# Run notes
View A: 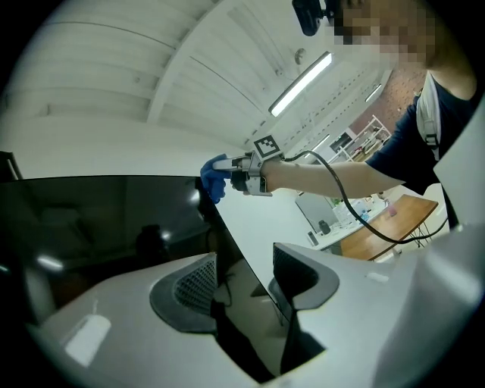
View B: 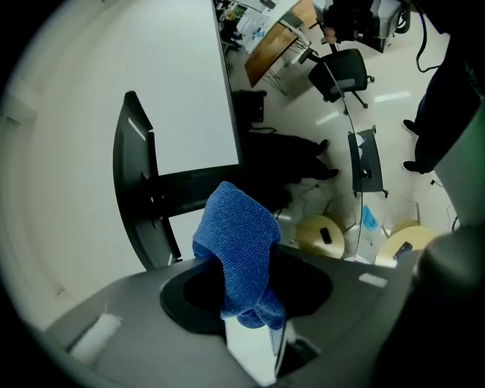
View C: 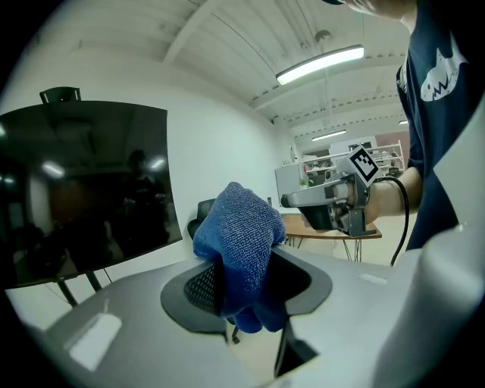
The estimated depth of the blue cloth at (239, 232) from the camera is 0.081 m.
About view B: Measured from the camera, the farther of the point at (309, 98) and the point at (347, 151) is the point at (309, 98).
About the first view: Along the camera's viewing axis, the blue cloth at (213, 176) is 0.299 m out.
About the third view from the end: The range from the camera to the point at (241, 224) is 0.855 m.
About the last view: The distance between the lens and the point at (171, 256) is 0.746 m.
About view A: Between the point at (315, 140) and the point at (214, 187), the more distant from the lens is the point at (315, 140).
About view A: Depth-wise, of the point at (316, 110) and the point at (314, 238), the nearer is the point at (314, 238).
